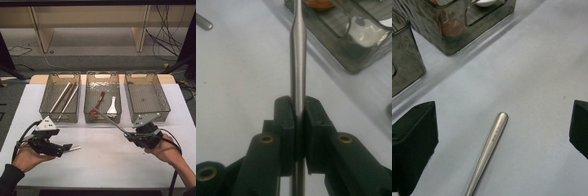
camera-nearest of point column 341, row 120 and the metal utensil located at column 297, row 52:
metal utensil located at column 297, row 52
point column 261, row 46 depth from viewpoint (cm):
22.7
point column 359, row 126 camera depth (cm):
19.8
point column 257, row 85 z distance from camera (cm):
20.5
point column 340, row 42 depth from viewpoint (cm):
20.4
measured distance point column 340, row 42 to the metal utensil located at column 297, row 52 (cm):
13.4
